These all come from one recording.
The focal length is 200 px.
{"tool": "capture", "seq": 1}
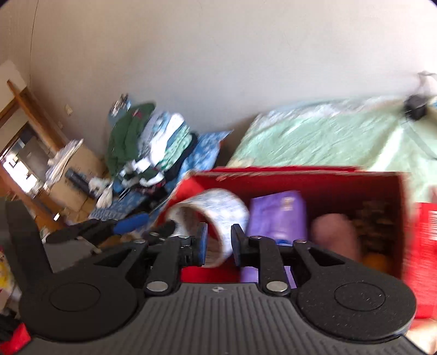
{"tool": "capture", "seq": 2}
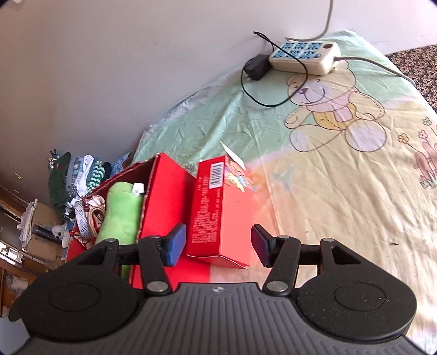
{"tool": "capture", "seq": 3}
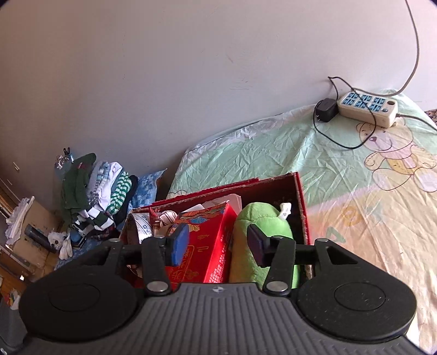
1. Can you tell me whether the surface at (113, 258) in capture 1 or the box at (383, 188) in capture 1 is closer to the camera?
surface at (113, 258) in capture 1
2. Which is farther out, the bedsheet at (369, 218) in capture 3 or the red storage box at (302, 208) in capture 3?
bedsheet
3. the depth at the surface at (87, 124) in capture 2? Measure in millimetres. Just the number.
707
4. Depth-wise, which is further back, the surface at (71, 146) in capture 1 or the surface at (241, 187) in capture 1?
surface at (71, 146) in capture 1
